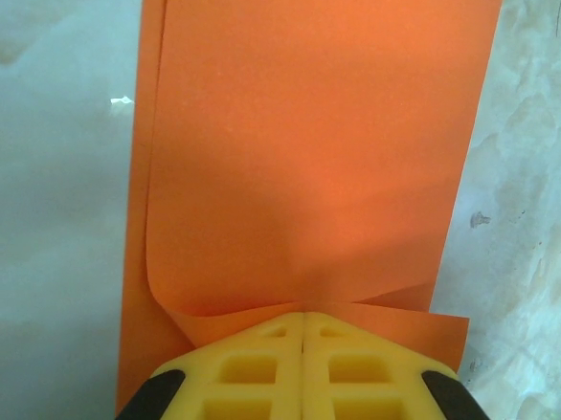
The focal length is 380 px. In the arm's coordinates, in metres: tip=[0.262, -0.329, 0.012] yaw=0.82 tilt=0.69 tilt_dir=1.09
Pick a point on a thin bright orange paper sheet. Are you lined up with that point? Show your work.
Thin bright orange paper sheet: pixel (307, 97)
Spot straight below the gripper: (302, 330)
Gap right in the image: about 0.002 m
Gap up in the image: about 0.057 m
Image right, in the arm's axes = (cos(yaw), sin(yaw)) = (cos(0.82), sin(0.82)) = (0.682, 0.731)
Image up, in the arm's axes = (-sin(yaw), cos(yaw)) = (-0.731, 0.682)
Move = gap right * image right + gap up * image up = 0.002 * (0.682, 0.731) + 0.057 * (-0.731, 0.682) = (-0.040, 0.040) m
New position = tip + move = (0.262, -0.329) + (-0.040, 0.040) = (0.222, -0.289) m
Length of the move = sqrt((-0.040)^2 + 0.040^2) = 0.057 m
Lined up (within 0.02 m)? 0.057 >= 0.02, so no
